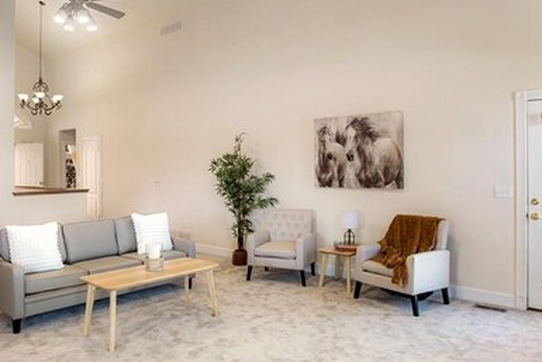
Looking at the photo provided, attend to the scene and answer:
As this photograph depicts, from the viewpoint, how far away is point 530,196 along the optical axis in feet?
14.7

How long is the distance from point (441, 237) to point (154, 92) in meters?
5.52

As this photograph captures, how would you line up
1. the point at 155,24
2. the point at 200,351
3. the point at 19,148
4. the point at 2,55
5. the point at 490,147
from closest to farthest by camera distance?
the point at 200,351 → the point at 490,147 → the point at 2,55 → the point at 155,24 → the point at 19,148

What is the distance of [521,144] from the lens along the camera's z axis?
14.6ft

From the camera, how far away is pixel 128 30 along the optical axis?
8.41 metres

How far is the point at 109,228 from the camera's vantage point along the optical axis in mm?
4794

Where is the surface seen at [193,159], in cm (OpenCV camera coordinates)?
(-132, -36, 734)

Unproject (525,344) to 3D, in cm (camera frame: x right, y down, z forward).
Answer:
(197, 127, 366)

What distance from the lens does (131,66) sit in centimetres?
840

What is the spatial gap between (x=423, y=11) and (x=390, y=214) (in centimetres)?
228

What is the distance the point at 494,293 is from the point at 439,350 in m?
1.53

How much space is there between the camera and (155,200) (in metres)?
8.01

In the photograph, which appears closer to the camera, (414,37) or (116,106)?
(414,37)

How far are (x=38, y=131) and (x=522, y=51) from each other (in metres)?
10.5

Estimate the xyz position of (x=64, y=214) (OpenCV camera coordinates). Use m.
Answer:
(-3.24, 0.53, 6.65)

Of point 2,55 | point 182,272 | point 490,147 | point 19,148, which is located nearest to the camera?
point 182,272

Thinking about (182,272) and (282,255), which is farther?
(282,255)

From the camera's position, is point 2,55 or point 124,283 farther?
point 2,55

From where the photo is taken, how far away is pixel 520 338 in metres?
3.77

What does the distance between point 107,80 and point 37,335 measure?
6614 millimetres

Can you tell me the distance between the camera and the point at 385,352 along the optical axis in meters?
3.40

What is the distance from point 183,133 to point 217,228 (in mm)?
1748

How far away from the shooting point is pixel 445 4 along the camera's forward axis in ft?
15.9
